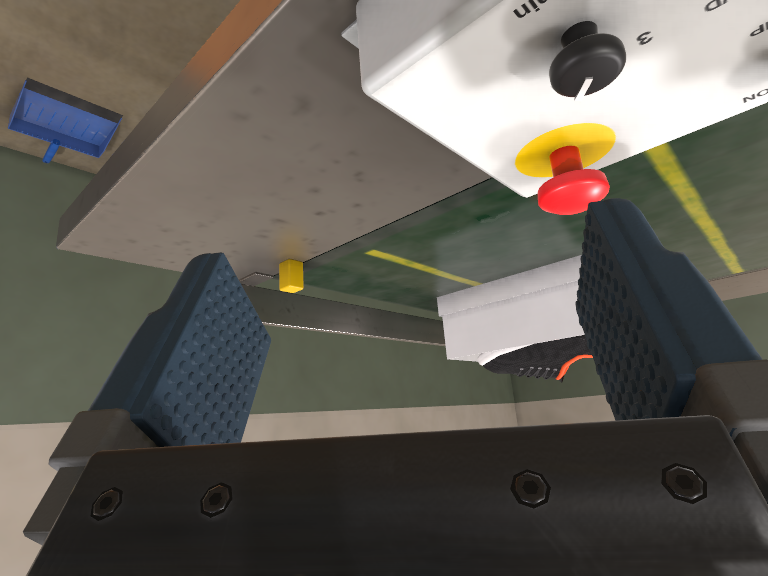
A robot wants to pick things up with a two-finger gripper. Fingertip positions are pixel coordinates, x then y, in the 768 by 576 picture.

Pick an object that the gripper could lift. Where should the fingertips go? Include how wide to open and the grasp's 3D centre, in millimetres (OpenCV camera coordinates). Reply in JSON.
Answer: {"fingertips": [[520, 68], [648, 13]], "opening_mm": 52, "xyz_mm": [85, -106, 198]}

